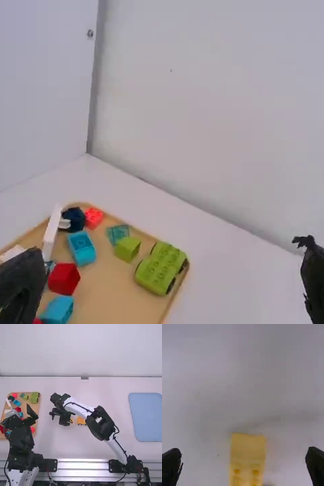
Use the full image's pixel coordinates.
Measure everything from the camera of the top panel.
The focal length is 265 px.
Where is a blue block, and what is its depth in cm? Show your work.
Location: (81, 248)
Edge pixels: (77, 232), (87, 265)
Size in pixels = √((87 − 77)² + (265 − 232)²) = 34 px
True size ≈ 5.8 cm
Depth = focal length × true size / size in pixels = 265 × 5.8 / 34 = 45.2 cm
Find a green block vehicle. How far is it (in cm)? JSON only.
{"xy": [160, 268], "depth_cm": 42.6}
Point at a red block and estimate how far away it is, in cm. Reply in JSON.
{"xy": [64, 278], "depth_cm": 36.5}
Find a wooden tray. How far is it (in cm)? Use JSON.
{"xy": [115, 290], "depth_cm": 40.0}
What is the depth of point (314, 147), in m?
0.510
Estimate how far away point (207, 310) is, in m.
0.408
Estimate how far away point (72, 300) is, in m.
0.340
